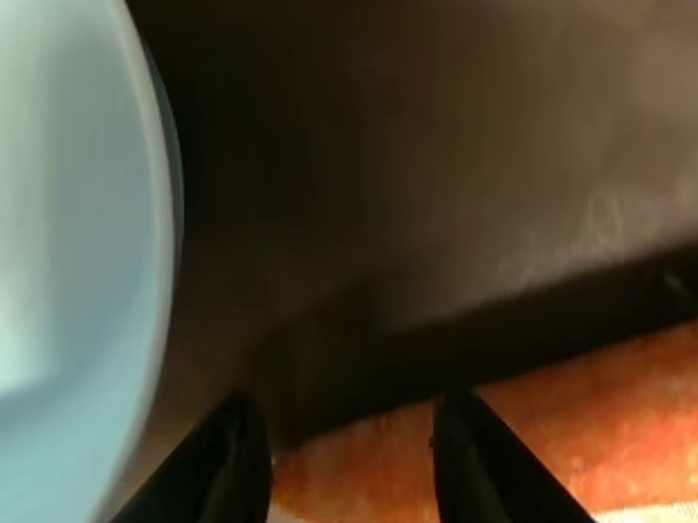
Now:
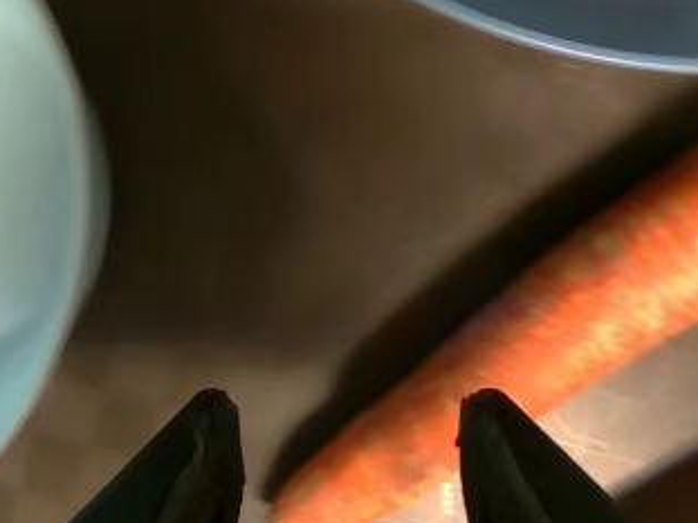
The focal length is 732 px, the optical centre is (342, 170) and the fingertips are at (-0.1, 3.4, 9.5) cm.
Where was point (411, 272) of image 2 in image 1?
[513, 282]
